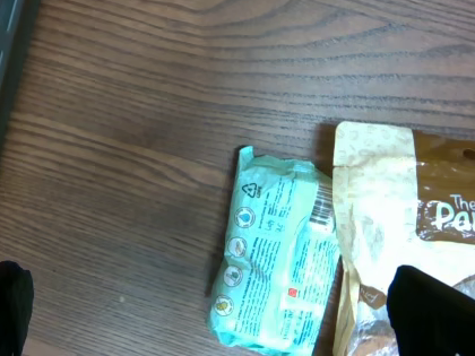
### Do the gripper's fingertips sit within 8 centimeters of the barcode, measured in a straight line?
Nope

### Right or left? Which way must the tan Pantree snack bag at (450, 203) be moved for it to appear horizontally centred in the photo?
Left

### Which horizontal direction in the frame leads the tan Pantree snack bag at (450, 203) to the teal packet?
Left

